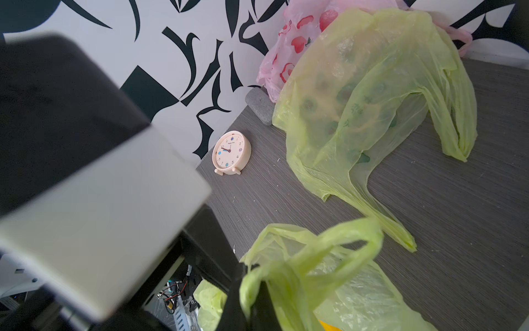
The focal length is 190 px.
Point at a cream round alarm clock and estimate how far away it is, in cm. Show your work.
Pixel: (232, 151)
Endpoints: (230, 131), (232, 174)
Apparent size = √((232 − 230)² + (174 − 131)²) = 43 px
True size ≈ 13.1 cm
Depth = focal length × true size ÷ apparent size = 190 × 13.1 ÷ 43 = 57.9 cm
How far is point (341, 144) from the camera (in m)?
0.392
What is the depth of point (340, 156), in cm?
38.6
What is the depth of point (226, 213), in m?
0.519
